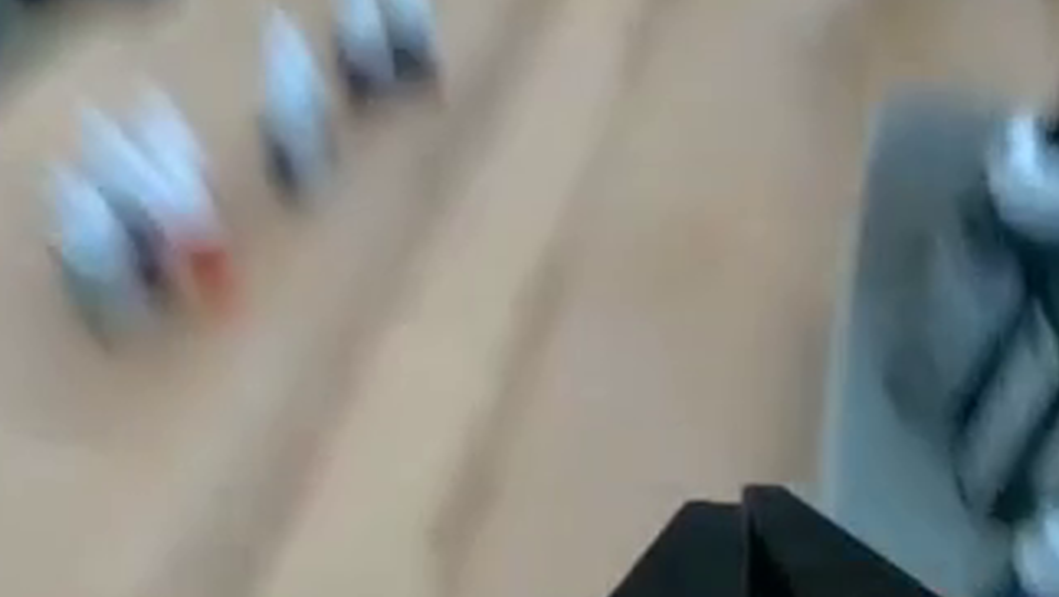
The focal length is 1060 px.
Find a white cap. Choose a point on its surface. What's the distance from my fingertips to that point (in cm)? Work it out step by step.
Where the fingertips would meet: at (739, 524), depth: about 10.9 cm
White cap: at (1050, 185), depth: about 27.5 cm
Forward = object depth - fingertip depth = 27.5 - 10.9 = 16.6 cm
Right of the fingertips: about 9.7 cm
Down from the fingertips: about -6.0 cm
Distance = sqrt(forward^2 + right^2 + down^2) = sqrt(16.6^2 + 9.7^2 + (-6.0)^2) = 20.1 cm
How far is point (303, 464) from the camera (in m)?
0.30
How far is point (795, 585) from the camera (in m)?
0.08
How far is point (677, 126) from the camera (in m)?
0.43
